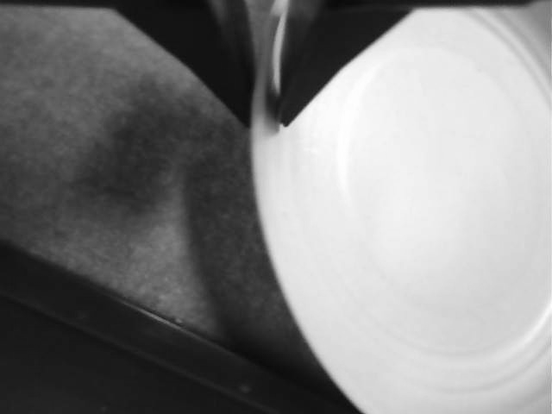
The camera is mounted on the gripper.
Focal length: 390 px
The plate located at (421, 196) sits 15.0 cm from the camera.
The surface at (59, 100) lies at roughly 10.5 cm from the camera.
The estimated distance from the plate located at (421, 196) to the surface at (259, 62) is 8.1 cm.
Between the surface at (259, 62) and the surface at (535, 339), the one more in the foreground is the surface at (259, 62).
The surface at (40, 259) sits 9.6 cm from the camera.
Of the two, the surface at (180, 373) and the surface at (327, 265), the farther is the surface at (327, 265).
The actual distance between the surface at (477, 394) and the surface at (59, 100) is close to 16.7 cm.
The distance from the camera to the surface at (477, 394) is 14.0 cm.
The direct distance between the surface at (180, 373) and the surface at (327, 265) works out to 5.7 cm.
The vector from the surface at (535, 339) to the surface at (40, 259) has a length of 17.6 cm.
